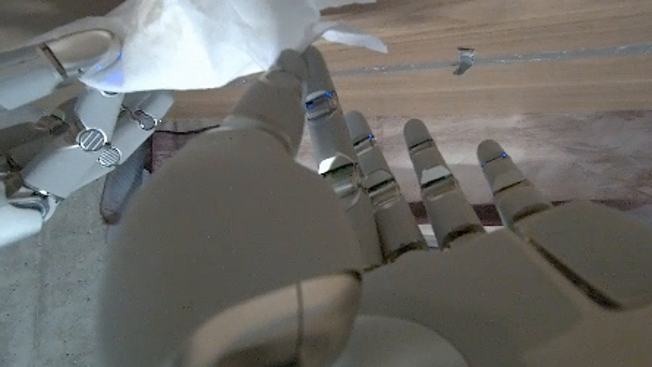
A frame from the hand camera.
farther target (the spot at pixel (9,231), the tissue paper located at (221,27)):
The spot at pixel (9,231)
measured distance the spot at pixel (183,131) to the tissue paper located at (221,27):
75.3 cm
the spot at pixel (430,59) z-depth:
27.0 cm
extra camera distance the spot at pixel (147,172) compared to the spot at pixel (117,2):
62.7 cm
